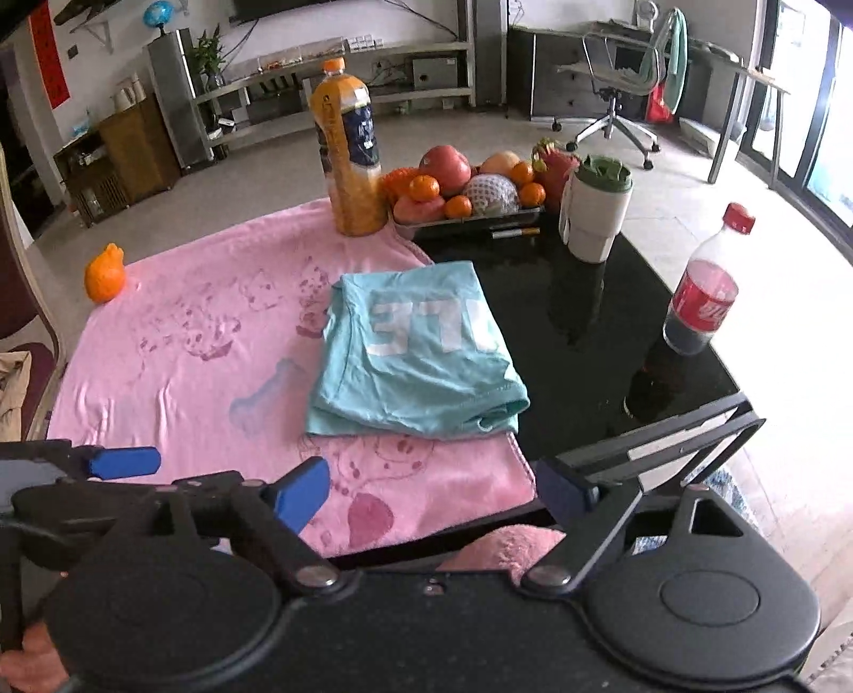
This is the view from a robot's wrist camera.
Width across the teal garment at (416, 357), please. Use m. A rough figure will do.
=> That'd be about 0.21 meters.
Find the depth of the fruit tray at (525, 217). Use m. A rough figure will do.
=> The fruit tray at (525, 217) sits about 0.59 meters away.
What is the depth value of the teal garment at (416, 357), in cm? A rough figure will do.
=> The depth is 44 centimeters.
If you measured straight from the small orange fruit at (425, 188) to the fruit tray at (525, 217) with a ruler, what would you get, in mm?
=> Roughly 170 millimeters.
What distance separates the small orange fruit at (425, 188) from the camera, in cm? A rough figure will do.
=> Close to 54 centimeters.
